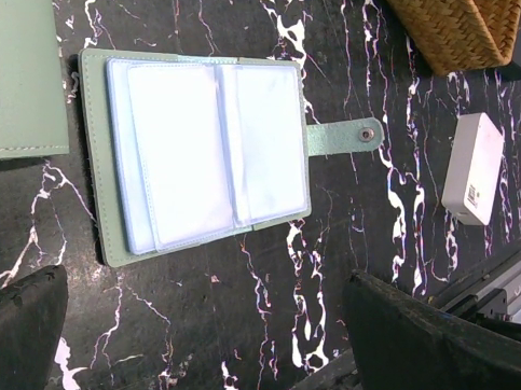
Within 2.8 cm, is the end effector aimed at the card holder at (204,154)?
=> no
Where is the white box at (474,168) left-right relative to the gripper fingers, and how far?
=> 26 cm right
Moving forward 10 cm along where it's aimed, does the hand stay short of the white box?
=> yes
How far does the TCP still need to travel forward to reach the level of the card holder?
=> ~11 cm
